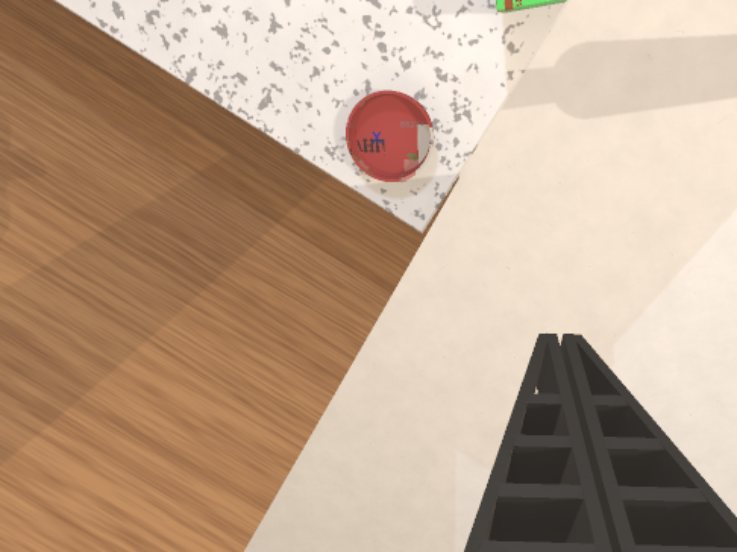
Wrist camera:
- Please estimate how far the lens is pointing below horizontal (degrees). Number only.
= 62
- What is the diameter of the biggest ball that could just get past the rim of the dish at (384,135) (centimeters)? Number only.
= 7
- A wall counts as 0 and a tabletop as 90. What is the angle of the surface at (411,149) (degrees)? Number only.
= 90
